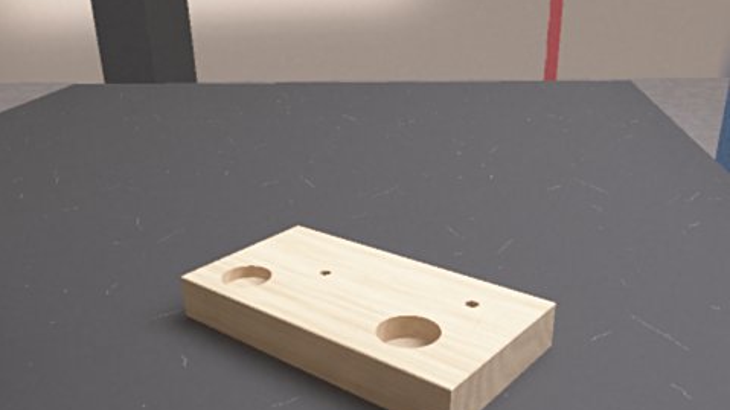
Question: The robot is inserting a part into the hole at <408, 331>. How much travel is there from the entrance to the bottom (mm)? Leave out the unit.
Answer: 10

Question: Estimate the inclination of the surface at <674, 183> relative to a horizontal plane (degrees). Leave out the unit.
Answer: 0

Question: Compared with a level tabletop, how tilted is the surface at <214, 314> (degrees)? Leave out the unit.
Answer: 90

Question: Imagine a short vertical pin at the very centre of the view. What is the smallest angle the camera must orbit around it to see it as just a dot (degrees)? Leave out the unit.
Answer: 70

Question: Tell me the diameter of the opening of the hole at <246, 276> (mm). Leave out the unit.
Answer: 23

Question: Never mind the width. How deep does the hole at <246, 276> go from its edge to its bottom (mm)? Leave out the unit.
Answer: 6

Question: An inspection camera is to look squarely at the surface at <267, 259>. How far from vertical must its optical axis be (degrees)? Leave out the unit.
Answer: 2

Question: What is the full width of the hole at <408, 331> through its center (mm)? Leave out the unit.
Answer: 25

